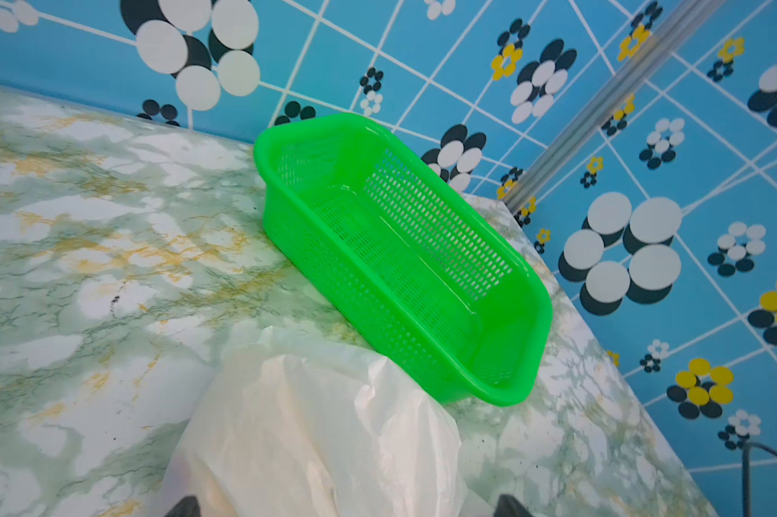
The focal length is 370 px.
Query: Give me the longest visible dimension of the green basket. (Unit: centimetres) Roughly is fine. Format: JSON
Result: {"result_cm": 37}
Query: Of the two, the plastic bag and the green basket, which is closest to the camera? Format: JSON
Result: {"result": "plastic bag"}
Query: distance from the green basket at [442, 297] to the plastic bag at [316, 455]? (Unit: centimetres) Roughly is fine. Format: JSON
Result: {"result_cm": 38}
